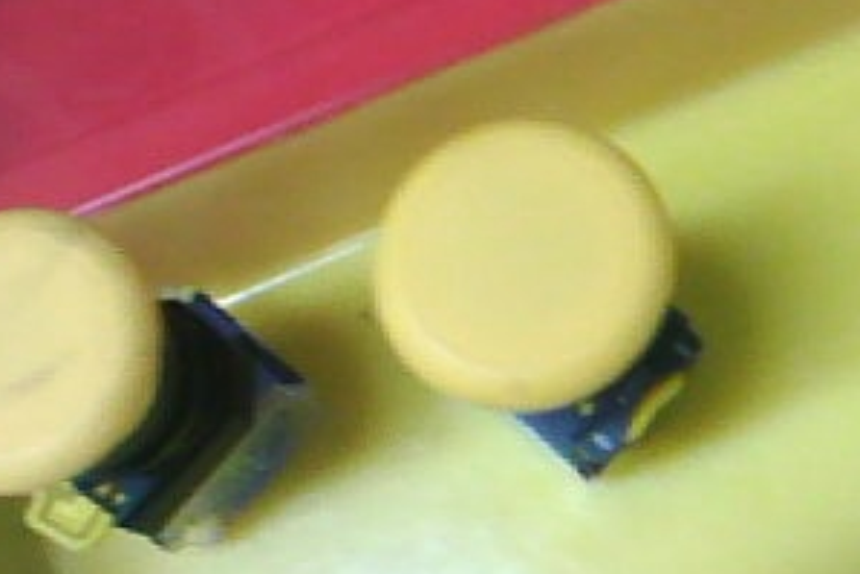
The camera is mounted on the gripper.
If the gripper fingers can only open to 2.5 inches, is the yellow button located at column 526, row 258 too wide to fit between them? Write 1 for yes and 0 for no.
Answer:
0
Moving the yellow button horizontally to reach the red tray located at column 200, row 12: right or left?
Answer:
Left.
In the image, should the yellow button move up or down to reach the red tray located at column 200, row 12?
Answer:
Up.
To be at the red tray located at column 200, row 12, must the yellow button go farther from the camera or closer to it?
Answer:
Farther.
